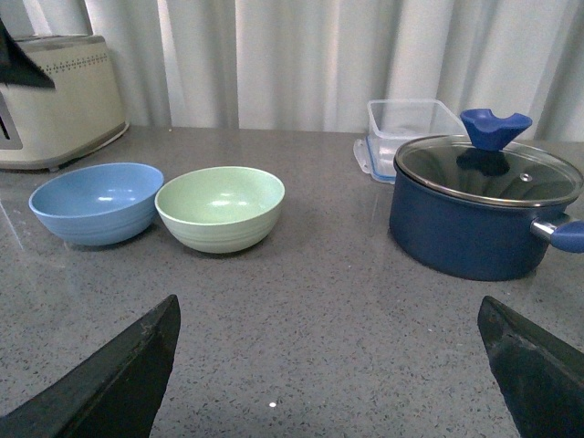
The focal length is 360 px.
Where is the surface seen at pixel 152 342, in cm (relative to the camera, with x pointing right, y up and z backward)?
(-3.2, -2.7, -8.2)

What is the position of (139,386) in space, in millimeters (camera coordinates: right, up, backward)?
(-33, -35, -78)

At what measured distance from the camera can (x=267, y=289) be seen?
33.4cm

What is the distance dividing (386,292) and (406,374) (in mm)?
86

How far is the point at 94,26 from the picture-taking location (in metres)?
0.676

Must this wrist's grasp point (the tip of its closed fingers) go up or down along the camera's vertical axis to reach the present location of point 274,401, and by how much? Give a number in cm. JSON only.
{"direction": "down", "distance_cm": 9.6}

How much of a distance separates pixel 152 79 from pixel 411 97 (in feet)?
1.726

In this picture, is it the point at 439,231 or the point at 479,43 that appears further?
the point at 479,43

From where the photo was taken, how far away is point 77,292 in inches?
13.02

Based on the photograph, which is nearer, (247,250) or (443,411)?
(443,411)

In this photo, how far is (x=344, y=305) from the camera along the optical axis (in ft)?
1.038

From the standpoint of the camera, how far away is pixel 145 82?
757mm

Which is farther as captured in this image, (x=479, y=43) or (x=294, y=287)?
(x=479, y=43)

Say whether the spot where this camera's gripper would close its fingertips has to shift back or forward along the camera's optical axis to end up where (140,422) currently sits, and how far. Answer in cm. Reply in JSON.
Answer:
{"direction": "back", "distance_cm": 2.1}

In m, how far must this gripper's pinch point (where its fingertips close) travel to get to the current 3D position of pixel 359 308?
0.223

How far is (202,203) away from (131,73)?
46.6cm

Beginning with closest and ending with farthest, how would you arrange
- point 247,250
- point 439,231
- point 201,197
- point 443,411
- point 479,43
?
point 443,411, point 439,231, point 247,250, point 201,197, point 479,43

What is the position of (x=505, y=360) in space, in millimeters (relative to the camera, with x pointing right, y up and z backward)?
(52, -34, -88)

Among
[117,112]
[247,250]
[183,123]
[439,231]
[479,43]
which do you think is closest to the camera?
[439,231]

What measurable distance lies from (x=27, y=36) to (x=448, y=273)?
0.820 m

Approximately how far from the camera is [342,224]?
0.432m

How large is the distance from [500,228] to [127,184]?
41.3 cm

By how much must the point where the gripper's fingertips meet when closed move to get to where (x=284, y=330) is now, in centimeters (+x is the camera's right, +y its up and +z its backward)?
(-1.4, -6.3, -19.0)

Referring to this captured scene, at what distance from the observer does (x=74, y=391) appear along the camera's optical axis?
6.5 cm

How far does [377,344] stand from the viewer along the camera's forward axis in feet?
0.915

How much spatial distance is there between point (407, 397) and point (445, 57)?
63.6 cm

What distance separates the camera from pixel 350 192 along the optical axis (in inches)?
20.00
